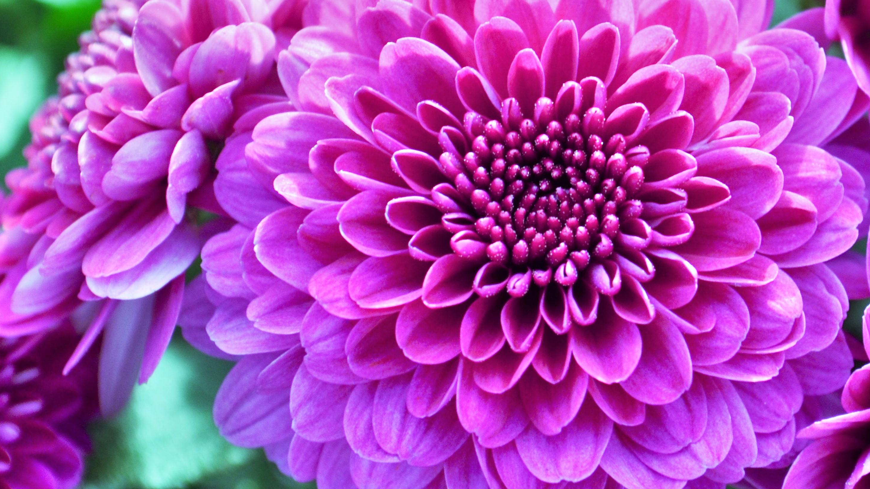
How far into the scene is the flower center at 546,189, counting from the camera? Roughly 16.8cm.
What's the distance to the spot at pixel 601,176 from the camera position? Somewhere near 16.7cm.
What is the depth value of the spot at pixel 376,465? The spot at pixel 376,465 sits about 16.4cm away.
Find the distance between the spot at pixel 704,6 and the camera. 16.6cm from the camera.
Need depth of the spot at pixel 622,378 from the camera. 15.8cm.
